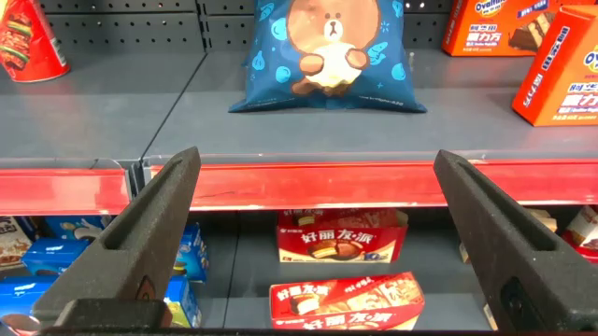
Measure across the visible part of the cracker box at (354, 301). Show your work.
Real size ≈ 25.3 cm
Opposite edges: (270, 301), (423, 301)
Size in the image = 423 − 270 = 153 px
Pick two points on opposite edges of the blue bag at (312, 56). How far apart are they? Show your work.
Real size ≈ 16.2 cm
Opposite edges: (249, 56), (405, 56)
Size in the image = 405 − 249 = 156 px
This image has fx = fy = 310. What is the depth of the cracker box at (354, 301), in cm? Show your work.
Distance from the camera = focal length × real size / size in the image = 310 × 25.3 / 153 = 51.3 cm
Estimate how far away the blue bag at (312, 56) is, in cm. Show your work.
Distance from the camera = focal length × real size / size in the image = 310 × 16.2 / 156 = 32.2 cm
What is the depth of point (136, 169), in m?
0.272
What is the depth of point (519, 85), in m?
0.398
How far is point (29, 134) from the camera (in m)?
0.304
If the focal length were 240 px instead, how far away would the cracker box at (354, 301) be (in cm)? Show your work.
Distance from the camera = focal length × real size / size in the image = 240 × 25.3 / 153 = 39.7 cm
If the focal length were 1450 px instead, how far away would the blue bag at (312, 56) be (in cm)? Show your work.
Distance from the camera = focal length × real size / size in the image = 1450 × 16.2 / 156 = 150.6 cm
